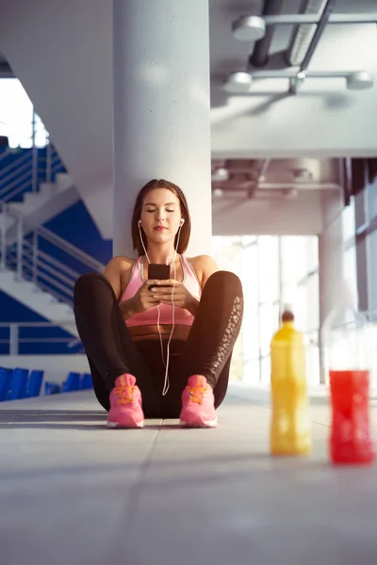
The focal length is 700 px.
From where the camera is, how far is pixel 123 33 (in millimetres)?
2641

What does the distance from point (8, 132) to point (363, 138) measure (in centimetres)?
689

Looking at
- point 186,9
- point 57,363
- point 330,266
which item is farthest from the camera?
point 330,266

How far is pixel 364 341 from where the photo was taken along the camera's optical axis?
718 centimetres

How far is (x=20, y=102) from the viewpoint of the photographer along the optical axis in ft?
34.4

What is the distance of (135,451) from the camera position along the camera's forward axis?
1.24 meters

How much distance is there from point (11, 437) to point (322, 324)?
8288mm

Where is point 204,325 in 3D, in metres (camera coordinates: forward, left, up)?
(1.74, -0.04, -0.11)

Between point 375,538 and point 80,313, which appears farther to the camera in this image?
point 80,313

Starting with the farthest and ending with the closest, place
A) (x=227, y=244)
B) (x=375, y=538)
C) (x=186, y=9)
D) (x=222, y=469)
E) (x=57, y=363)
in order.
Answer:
(x=227, y=244), (x=57, y=363), (x=186, y=9), (x=222, y=469), (x=375, y=538)

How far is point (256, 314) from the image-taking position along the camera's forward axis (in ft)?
41.2

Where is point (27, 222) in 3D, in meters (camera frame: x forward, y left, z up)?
(8.84, 2.04, 0.76)

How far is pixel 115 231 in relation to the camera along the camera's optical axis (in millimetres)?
2559

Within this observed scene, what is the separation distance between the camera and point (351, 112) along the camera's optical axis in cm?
525

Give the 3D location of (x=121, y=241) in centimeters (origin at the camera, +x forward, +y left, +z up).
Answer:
(253, 25, 15)

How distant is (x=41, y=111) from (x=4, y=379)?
7.00ft

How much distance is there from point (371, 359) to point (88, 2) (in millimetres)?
4699

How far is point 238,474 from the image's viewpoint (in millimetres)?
987

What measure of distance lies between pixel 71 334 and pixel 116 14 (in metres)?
8.25

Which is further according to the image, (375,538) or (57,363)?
(57,363)

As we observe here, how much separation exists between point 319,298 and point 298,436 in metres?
8.45

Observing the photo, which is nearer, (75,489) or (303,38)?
(75,489)

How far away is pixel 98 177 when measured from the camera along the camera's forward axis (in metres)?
6.83
